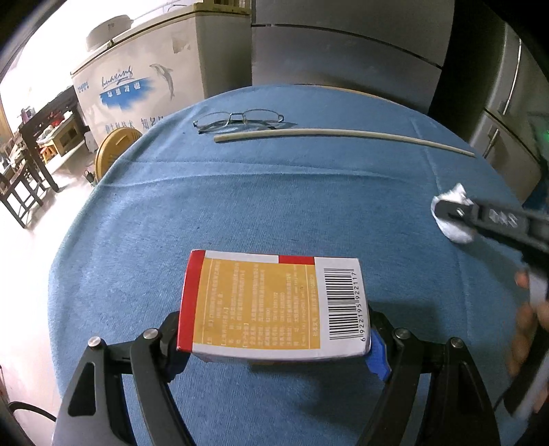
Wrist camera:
What's the depth to the white chest freezer at x=137, y=82?
Answer:
65.6 cm
What's the depth to the surface at x=336, y=400?
Answer:
10.1 cm
What's the depth to the surface at x=305, y=173?
Answer:
21.6 cm
What's the depth to the surface at x=342, y=296?
Answer:
8.5 cm
